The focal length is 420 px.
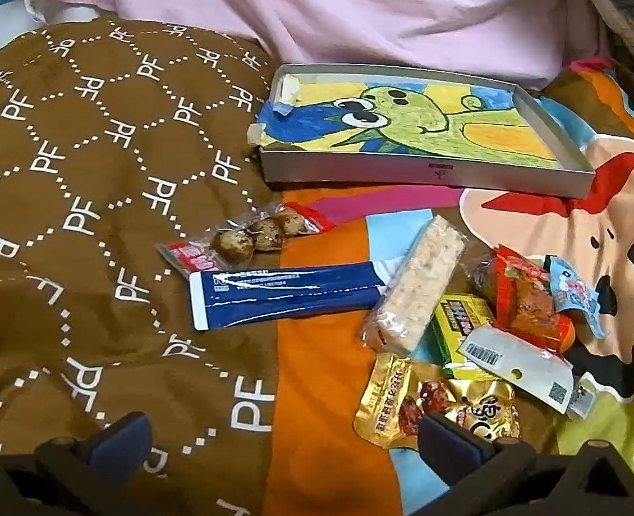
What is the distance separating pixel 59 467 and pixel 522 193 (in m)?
0.439

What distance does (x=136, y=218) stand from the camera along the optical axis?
0.322 m

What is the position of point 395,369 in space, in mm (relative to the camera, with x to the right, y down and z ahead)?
(51, 70, 255)

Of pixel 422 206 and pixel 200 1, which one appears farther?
pixel 200 1

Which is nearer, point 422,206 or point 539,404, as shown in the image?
point 539,404

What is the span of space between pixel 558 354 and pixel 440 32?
519mm

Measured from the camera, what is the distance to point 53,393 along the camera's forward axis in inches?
6.98

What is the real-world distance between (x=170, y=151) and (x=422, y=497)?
1.127 feet

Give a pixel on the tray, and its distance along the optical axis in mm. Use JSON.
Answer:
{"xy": [422, 173], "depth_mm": 384}

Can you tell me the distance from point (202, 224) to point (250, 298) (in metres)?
0.101

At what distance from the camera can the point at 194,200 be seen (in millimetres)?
355

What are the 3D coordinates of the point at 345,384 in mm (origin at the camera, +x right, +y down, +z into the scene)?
(18, 78, 249)

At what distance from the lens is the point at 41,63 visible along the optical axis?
323 mm

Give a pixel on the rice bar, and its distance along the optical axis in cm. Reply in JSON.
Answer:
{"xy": [419, 282], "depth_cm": 29.0}

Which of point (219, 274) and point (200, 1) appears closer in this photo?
point (219, 274)

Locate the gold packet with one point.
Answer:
[436,403]

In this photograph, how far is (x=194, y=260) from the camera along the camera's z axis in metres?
0.313

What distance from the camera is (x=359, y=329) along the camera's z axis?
293 mm

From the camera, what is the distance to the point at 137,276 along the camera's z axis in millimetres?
297

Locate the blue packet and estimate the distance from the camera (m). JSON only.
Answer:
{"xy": [288, 296], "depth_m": 0.294}

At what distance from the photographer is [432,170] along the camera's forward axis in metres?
0.379
